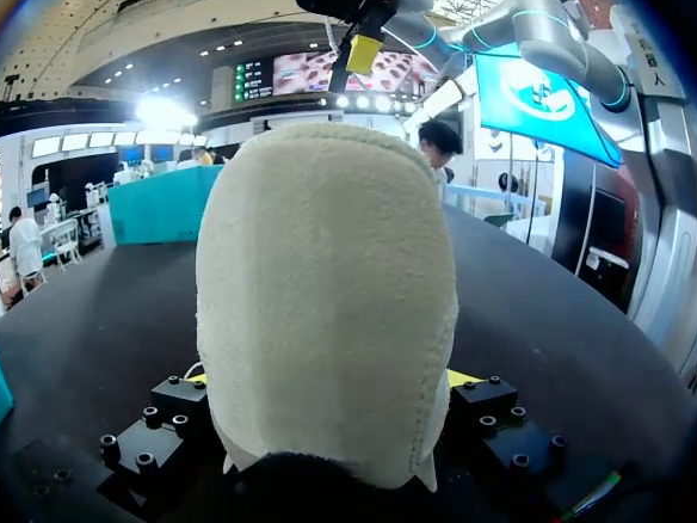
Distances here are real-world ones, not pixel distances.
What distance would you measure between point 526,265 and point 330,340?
0.412 m

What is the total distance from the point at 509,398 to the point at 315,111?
21.656 feet

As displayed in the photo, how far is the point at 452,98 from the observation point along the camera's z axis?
4.346 meters

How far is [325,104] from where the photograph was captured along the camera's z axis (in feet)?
17.583

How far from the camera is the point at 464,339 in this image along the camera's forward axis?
17.5 cm

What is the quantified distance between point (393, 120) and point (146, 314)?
6509mm

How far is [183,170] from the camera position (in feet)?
1.150

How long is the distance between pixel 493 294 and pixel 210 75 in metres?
7.415

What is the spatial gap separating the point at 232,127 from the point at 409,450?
22.593 feet

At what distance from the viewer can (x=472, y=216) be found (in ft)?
2.328

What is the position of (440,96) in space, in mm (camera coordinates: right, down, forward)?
(2187, -3843, 4665)

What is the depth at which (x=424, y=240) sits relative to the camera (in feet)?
0.165

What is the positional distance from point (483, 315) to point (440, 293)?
0.630 feet

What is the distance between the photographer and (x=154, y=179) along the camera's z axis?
355 millimetres

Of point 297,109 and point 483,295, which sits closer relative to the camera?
point 483,295

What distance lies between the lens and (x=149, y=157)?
170.95 inches

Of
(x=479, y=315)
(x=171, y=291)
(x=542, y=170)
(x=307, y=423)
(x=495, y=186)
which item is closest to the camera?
(x=307, y=423)

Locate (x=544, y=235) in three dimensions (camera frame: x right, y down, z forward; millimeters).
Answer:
(1494, -210, 1485)

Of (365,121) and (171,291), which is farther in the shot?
(365,121)

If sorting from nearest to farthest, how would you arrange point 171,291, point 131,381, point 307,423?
point 307,423 < point 131,381 < point 171,291

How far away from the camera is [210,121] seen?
5.056 meters

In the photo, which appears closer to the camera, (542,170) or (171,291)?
(171,291)

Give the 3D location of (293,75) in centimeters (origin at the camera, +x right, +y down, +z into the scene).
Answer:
(-121.7, -434.1, 460.8)
